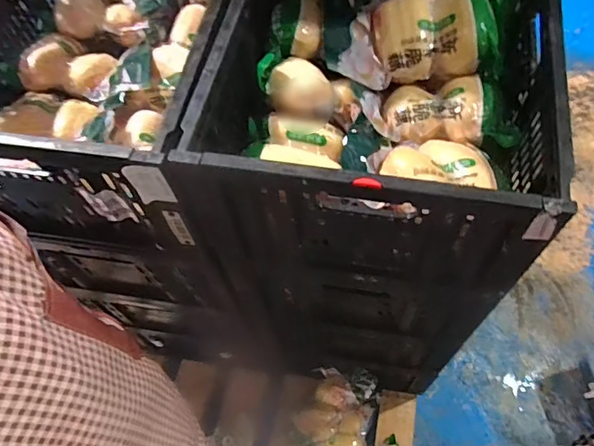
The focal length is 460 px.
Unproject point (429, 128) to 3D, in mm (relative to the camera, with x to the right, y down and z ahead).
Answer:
(175, -121, 615)

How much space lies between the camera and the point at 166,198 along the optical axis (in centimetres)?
52.9

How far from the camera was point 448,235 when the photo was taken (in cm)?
52.1

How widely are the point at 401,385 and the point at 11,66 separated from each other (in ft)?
3.419

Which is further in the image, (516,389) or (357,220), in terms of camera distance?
(516,389)

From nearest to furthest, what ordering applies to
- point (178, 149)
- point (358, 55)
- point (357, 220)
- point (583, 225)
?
point (178, 149) < point (357, 220) < point (358, 55) < point (583, 225)

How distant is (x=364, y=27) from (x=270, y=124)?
205 millimetres

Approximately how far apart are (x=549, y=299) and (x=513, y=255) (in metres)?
1.107

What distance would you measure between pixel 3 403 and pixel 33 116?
53.5 centimetres

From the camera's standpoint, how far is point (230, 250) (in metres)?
0.626

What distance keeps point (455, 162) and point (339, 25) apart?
255mm

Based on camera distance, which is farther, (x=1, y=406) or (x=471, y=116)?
(x=471, y=116)

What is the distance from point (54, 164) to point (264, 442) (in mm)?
849

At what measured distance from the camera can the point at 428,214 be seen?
0.496 m

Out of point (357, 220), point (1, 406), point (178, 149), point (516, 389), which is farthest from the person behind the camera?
point (516, 389)

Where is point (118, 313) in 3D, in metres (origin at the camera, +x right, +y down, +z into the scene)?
(-0.378, 0.197, 1.007)

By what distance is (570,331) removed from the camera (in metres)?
1.368

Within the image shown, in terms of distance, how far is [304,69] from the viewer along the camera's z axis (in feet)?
1.991

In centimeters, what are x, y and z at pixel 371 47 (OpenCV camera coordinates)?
(10.4, -23.3, 65.8)

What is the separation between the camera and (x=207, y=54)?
55.7 cm

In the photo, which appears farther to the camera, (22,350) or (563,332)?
(563,332)

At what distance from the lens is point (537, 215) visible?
1.430 feet

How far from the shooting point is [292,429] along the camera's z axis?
1093mm
